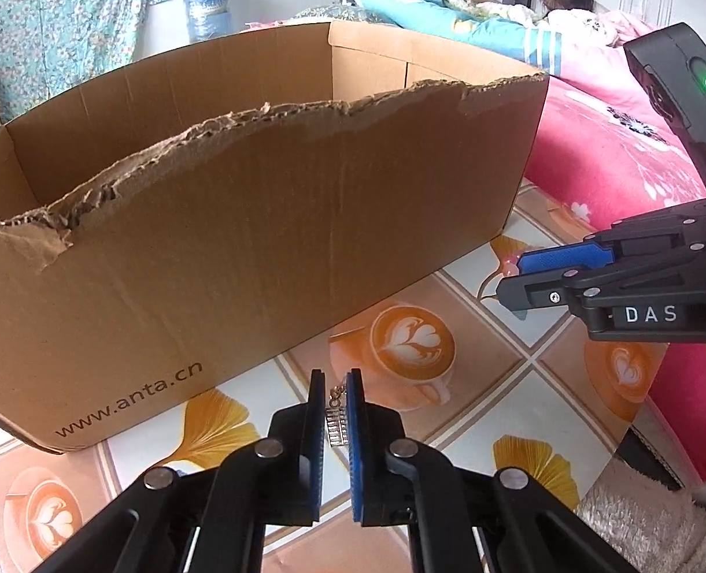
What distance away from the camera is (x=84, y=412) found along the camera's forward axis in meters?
0.107

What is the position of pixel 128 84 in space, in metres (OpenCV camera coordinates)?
(-0.177, -0.165, 0.210)

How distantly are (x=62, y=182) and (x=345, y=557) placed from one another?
328mm

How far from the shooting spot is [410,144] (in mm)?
126

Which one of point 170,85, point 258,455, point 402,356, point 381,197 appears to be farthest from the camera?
point 170,85

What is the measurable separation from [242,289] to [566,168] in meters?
0.338

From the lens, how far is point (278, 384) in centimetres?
15.3

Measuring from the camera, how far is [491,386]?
154 mm

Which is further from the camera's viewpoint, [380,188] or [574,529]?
[380,188]

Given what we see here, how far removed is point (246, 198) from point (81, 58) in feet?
7.043

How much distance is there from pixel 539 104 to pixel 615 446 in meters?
0.185

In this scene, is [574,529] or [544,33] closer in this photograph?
[574,529]

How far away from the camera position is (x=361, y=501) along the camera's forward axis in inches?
2.68

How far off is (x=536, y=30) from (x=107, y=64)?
6.606 feet

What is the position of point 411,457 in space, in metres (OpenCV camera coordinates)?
(0.014, 0.039, 0.075)

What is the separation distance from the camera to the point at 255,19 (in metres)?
1.688

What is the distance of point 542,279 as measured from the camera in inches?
5.78

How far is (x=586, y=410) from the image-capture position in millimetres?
144

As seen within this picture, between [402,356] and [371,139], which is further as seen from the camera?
[402,356]

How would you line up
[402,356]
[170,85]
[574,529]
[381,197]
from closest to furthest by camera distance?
[574,529]
[381,197]
[402,356]
[170,85]

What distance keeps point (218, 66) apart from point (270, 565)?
343 mm

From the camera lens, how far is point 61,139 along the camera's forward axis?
0.642 ft

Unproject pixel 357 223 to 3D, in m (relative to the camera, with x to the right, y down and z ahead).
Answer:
(0.002, -0.025, 0.137)
